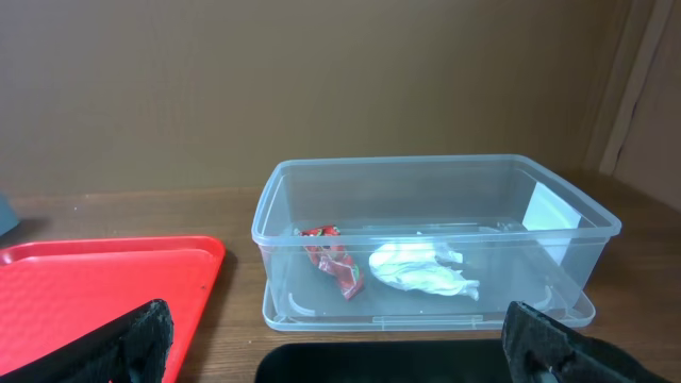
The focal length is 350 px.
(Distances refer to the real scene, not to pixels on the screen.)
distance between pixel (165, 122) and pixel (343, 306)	443 millimetres
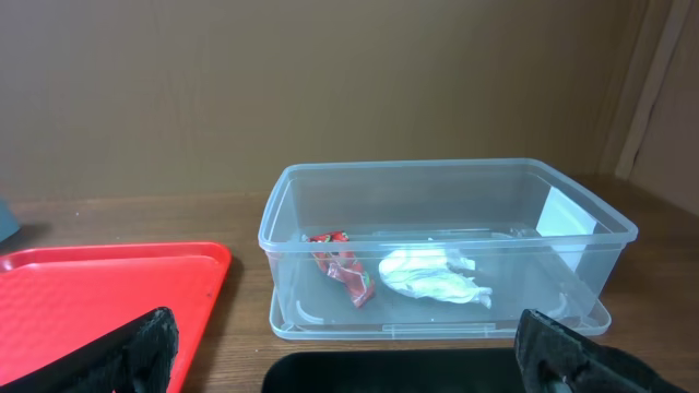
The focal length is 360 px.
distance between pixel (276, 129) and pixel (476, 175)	322 millimetres
